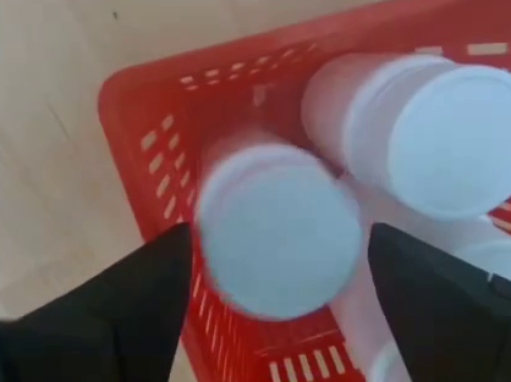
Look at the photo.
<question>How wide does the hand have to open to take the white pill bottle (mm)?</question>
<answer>40 mm</answer>
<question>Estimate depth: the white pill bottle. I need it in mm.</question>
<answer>95 mm</answer>
